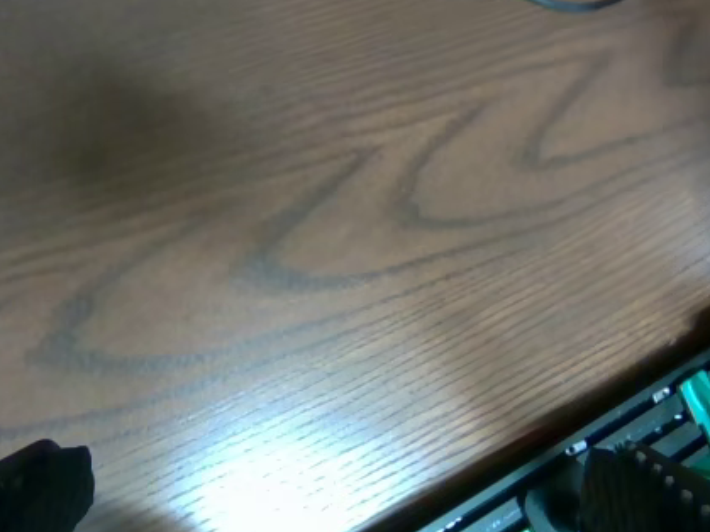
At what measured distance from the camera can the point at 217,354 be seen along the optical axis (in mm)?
300

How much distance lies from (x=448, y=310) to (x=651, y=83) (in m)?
0.229

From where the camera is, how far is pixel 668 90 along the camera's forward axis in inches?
15.87

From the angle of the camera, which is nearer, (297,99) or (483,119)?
(297,99)

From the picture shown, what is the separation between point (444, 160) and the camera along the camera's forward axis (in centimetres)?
34.9

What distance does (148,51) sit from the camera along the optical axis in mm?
308

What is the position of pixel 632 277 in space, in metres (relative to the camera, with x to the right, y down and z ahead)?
(0.189, 0.008, 0.378)

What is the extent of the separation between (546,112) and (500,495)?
0.808 feet

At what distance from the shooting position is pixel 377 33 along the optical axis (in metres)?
0.347

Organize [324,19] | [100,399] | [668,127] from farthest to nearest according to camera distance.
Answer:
[668,127] > [324,19] > [100,399]

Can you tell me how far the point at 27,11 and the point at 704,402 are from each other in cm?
45.9

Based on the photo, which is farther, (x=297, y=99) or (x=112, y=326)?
(x=297, y=99)

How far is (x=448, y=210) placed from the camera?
346 millimetres

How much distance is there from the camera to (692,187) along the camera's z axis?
399mm

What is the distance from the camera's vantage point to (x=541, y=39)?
1.242ft

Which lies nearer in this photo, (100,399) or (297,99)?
(100,399)

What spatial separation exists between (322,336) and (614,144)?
24.3 cm

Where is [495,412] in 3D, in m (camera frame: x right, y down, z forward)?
(0.087, 0.091, 0.340)

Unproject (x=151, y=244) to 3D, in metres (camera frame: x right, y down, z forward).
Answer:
(-0.111, -0.011, 0.297)

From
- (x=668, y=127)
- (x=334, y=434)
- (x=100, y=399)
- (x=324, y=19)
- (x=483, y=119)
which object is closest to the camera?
(x=100, y=399)

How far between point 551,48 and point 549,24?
1.7 cm

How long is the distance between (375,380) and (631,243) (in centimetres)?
20.4

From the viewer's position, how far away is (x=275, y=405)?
305mm
